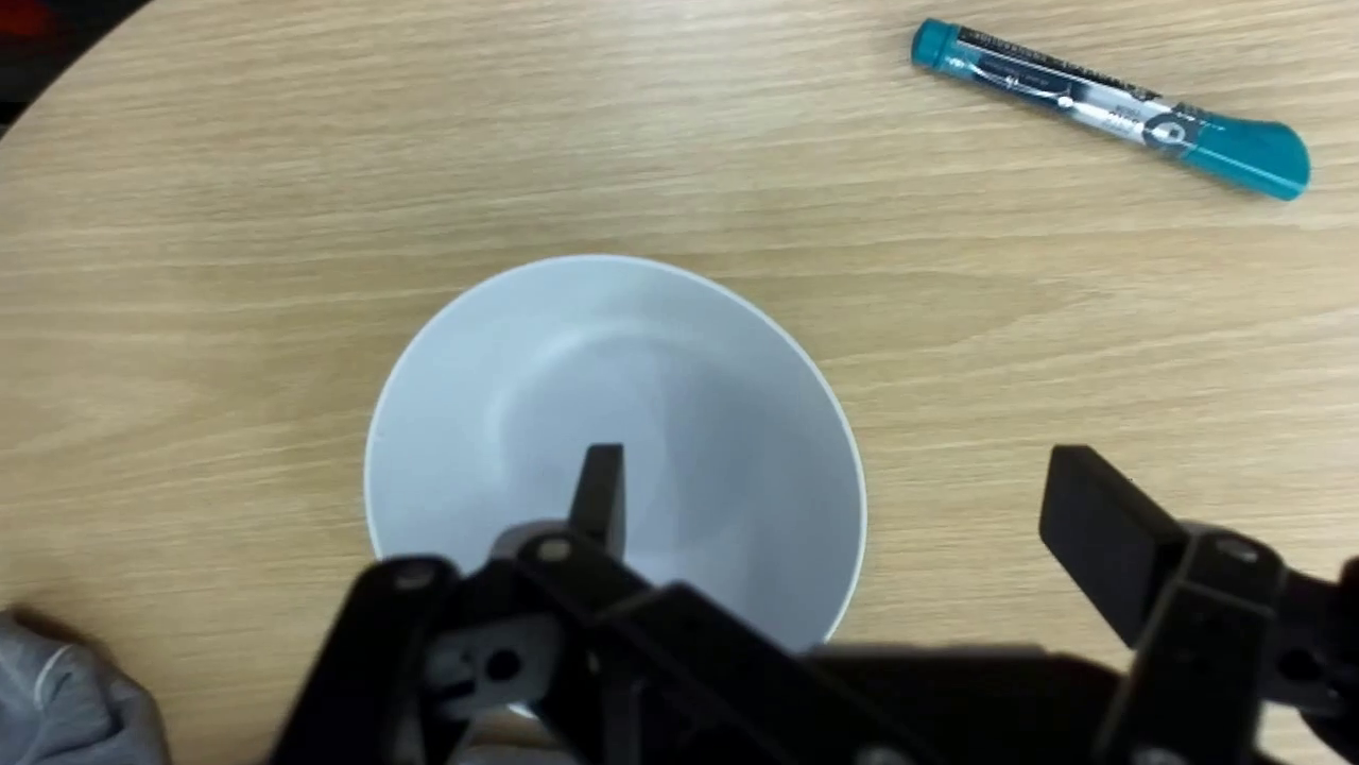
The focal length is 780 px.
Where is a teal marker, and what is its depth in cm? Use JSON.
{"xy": [1104, 106], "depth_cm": 26.5}
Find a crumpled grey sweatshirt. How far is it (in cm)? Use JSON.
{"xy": [74, 695], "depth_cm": 35.5}
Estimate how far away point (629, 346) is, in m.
0.30
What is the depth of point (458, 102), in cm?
30.0
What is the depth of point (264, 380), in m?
0.34
